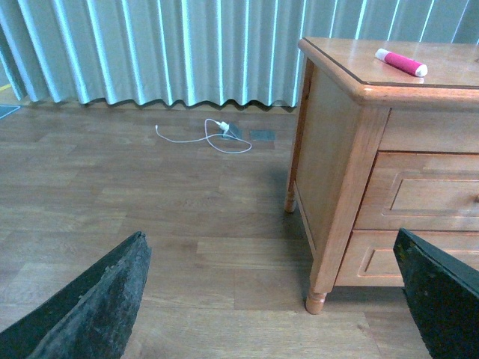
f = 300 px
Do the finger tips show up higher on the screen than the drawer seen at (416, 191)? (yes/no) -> no
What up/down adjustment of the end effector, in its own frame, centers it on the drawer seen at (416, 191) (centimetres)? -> 16.9 centimetres down
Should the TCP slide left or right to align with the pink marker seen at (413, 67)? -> right
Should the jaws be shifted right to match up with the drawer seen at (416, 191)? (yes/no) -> yes
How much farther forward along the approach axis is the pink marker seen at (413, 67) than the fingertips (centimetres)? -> 34.4 centimetres
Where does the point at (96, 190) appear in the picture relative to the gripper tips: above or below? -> above
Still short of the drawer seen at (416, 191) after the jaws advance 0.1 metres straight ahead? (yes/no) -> yes
